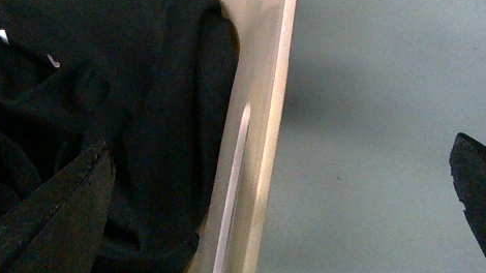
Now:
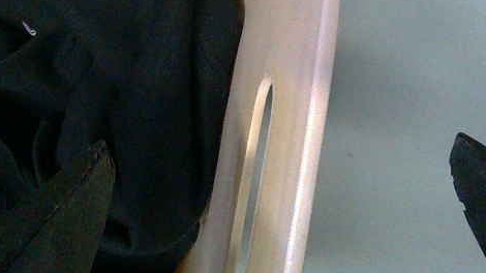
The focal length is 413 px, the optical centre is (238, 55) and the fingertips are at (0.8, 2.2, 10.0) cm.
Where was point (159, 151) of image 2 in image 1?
[165, 167]
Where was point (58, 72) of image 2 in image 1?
[79, 100]
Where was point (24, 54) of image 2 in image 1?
[49, 84]
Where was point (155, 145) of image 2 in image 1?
[162, 161]
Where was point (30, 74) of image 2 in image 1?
[55, 102]
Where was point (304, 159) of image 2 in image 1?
[263, 160]
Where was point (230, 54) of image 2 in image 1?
[226, 84]
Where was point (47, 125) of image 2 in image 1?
[67, 146]
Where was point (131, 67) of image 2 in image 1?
[142, 96]
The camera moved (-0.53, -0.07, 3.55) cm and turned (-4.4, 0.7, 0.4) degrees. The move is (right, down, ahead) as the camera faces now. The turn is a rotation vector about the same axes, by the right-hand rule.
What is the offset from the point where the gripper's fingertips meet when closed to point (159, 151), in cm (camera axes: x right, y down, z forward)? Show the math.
Match in image 1: (165, 167)
Lens distortion: small
Corrected for the turn = (165, 167) rotated by (4.4, -0.7, -0.4) degrees = (162, 134)
Parallax in y = 134 - 151 = -17 px
Pixels from centre = 134 - 55 = 79 px
Depth = (focal length * move down - pixels from centre * move ahead) / parallax = (413 * (-0.07) - 79 * 3.55) / (-17) = (-28.91 - 280.45) / (-17) = -309.36 / (-17) = 18.2 cm
Right of the camera = (x - centre x) * depth / focal length = (159 - 238) * 18.2 / 413 = -3.5 cm
Down from the camera = (y - centre y) * depth / focal length = (151 - 55) * 18.2 / 413 = 4.2 cm
Offset = (right, down, depth) - fingertips = (-3.5, 4.2, 18.2) - (0.8, 2.2, 10.0) = (-4.3, 2.0, 8.2) cm
Between the fingers? no
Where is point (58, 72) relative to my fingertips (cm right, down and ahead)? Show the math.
Match in image 1: (79, 100)
Lens distortion: small
Corrected for the turn = (79, 100) rotated by (4.4, -0.7, -0.4) degrees = (74, 69)
Parallax in x = 74 - 58 = 16 px
Pixels from centre = 74 - 238 = -164 px
Depth = (focal length * move right - pixels from centre * move ahead) / parallax = (413 * (-0.53) - (-164) * 3.55) / 16 = (-218.89 - (-582.2)) / 16 = 363.31 / 16 = 22.7 cm
Right of the camera = (x - centre x) * depth / focal length = (58 - 238) * 22.7 / 413 = -9.9 cm
Down from the camera = (y - centre y) * depth / focal length = (72 - 55) * 22.7 / 413 = 0.9 cm
Offset = (right, down, depth) - fingertips = (-9.9, 0.9, 22.7) - (0.8, 2.2, 10.0) = (-10.7, -1.3, 12.7) cm
Between the fingers? no
